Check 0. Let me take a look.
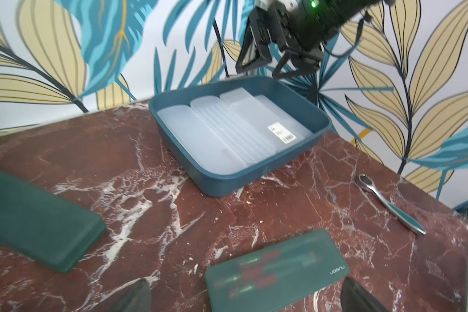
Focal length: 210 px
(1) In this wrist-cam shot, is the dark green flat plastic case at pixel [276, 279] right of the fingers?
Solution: Yes.
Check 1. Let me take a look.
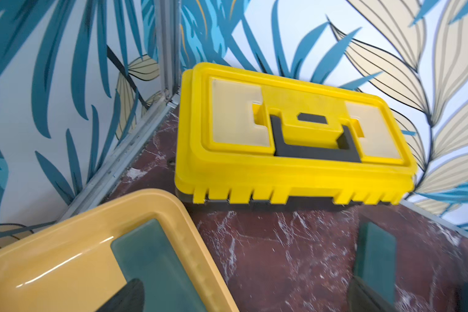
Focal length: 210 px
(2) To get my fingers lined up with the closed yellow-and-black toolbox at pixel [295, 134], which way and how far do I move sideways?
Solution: 6.9 centimeters to the right.
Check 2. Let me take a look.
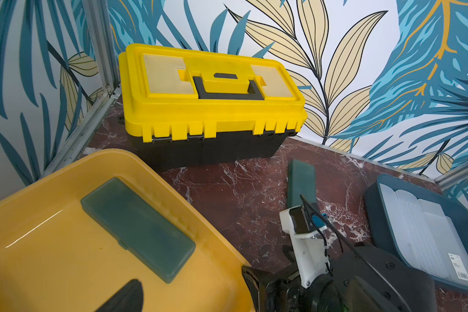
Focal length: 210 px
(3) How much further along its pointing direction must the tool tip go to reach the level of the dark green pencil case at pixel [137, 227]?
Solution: 20.4 centimeters.
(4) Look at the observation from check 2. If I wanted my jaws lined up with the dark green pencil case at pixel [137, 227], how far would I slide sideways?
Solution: 17.8 centimeters to the left.
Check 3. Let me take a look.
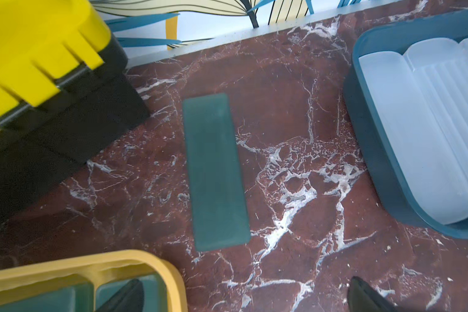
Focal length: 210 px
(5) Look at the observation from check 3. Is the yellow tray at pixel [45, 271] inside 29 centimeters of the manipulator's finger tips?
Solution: Yes.
